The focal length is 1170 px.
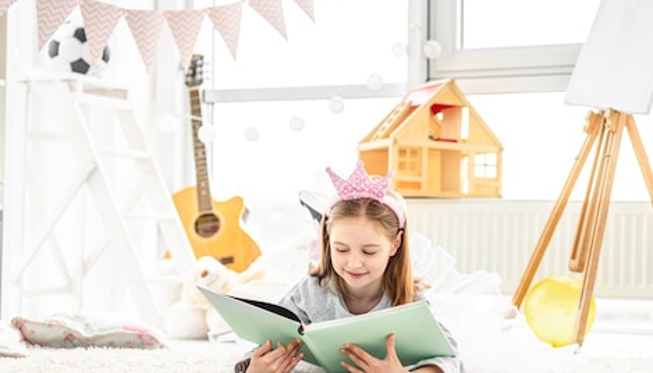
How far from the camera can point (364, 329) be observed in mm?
2033

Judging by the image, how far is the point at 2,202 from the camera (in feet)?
11.7

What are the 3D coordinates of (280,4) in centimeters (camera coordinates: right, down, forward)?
(-13, -50, 318)

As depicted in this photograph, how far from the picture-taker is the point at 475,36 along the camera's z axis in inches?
162

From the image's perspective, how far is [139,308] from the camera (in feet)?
12.1

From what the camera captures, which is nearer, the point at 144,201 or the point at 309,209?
the point at 309,209

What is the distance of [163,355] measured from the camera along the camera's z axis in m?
2.79

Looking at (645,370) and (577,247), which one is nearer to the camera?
(645,370)

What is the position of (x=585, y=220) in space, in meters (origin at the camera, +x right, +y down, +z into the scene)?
(0.75, 0.10, 3.38)

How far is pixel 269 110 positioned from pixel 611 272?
1.47 meters

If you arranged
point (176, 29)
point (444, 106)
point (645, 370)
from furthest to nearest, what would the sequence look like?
point (444, 106) → point (176, 29) → point (645, 370)

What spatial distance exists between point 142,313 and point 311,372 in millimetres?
1433

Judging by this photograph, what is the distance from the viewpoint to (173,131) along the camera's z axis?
4282mm

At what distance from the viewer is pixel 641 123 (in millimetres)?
3872

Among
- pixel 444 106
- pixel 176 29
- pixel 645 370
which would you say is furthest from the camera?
pixel 444 106

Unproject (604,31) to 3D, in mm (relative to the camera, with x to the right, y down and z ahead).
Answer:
(841, -469, 3499)

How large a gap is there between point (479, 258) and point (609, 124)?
0.70 m

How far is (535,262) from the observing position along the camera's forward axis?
11.3 ft

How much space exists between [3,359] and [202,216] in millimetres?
1589

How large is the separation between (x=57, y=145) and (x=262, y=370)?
2.22 metres

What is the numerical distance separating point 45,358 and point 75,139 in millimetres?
1254

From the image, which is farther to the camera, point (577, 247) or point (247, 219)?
point (247, 219)

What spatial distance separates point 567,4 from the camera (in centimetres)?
400
